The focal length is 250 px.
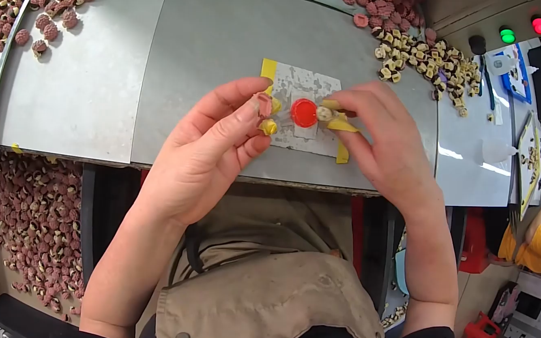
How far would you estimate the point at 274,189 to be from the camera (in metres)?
0.40

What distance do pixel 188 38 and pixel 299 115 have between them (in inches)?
5.65

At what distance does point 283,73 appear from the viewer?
0.25 m

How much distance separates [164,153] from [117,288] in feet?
0.50

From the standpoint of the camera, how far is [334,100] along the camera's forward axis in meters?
0.21

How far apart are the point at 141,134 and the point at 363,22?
11.89 inches

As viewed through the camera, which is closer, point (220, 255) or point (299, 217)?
point (220, 255)

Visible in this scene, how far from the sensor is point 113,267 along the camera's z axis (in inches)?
7.68

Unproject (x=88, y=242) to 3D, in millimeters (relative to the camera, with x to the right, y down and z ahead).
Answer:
(-252, 107, 271)

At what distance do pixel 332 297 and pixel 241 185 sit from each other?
23.4 cm

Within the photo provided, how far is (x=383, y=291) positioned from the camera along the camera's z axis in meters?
0.55

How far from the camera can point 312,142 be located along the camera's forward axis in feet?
0.86

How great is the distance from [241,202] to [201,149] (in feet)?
0.73

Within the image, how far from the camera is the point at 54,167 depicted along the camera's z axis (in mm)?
340

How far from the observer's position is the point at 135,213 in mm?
187

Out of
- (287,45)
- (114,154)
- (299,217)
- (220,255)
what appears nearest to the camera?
(114,154)

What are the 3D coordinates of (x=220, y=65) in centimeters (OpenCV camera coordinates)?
(-4.9, -10.6, 23.7)

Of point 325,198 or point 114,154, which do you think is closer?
point 114,154

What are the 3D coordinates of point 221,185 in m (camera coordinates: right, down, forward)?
(-0.043, 0.015, 0.221)

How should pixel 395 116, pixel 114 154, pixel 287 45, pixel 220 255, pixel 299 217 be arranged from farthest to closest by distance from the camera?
1. pixel 299 217
2. pixel 220 255
3. pixel 287 45
4. pixel 114 154
5. pixel 395 116

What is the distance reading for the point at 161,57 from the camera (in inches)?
8.70

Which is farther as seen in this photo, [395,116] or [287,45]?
[287,45]

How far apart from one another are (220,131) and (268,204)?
9.23 inches
